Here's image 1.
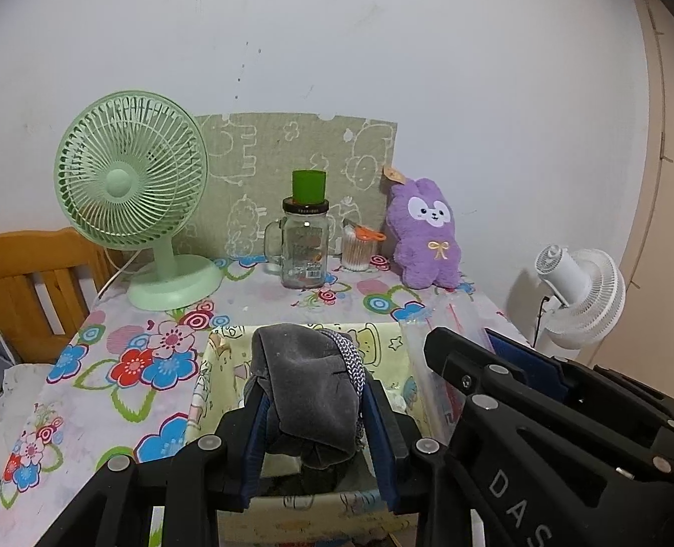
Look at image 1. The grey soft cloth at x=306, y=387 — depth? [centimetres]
That's 9.5 centimetres.
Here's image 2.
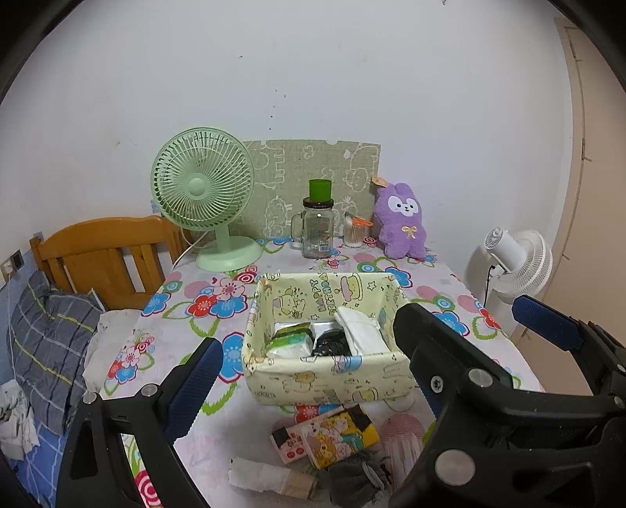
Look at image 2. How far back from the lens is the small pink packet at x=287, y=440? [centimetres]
Around 21.7 centimetres.
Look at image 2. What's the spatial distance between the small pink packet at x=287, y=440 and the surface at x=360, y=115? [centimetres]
Best guess: 70.7 centimetres.
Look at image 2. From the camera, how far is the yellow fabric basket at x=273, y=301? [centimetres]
Roughly 35.1 centimetres from the viewpoint.
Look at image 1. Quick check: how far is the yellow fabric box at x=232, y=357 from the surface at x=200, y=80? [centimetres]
They're about 48.7 centimetres apart.
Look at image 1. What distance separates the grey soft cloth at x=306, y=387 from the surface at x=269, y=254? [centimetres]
Just about 52.8 centimetres.
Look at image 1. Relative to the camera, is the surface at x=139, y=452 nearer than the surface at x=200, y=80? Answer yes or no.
Yes.
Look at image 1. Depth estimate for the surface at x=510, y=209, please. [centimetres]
Approximately 68.9 centimetres.
